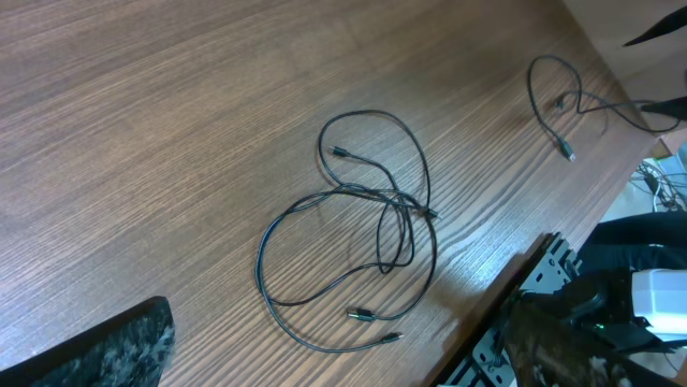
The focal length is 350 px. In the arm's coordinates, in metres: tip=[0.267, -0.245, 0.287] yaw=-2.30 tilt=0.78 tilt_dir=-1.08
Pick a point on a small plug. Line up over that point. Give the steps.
Small plug: at (359, 313)
Going straight down, the gripper lands at: (251, 293)
Offset right in the picture: about 0.124 m
Offset up in the picture: about -0.020 m
Picture right, in the arm's axes = (cos(yaw), sin(yaw)) = (cos(-2.30), sin(-2.30)) = (-0.666, -0.746)
Picture up, in the arm's axes = (-sin(yaw), cos(yaw)) = (0.746, -0.666)
Move = offset right * picture right + offset up * picture up = 0.124 * (-0.666, -0.746) + (-0.020) * (0.746, -0.666) = (-0.098, -0.079) m
New position = tip + move = (0.267, -0.245) + (-0.098, -0.079) = (0.169, -0.324) m
Distance to move = sqrt((-0.098)^2 + (-0.079)^2) = 0.126 m
Already lined up (within 0.02 m)? 0.126 >= 0.02, so no
